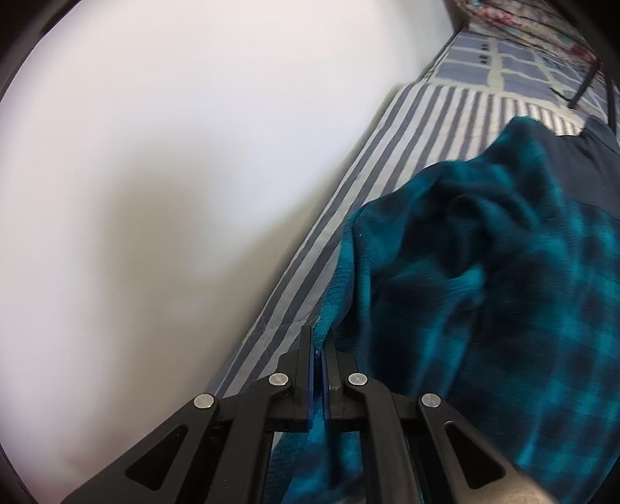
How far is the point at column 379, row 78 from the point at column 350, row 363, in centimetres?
Roughly 40.8 cm.
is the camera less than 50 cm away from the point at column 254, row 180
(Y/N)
Y
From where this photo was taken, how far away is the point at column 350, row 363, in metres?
It's 0.087 m away.
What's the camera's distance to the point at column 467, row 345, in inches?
4.8 in, roughly.
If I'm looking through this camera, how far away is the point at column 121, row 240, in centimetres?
Depth: 15.8 cm.
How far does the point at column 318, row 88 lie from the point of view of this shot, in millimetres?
About 231 mm from the camera.
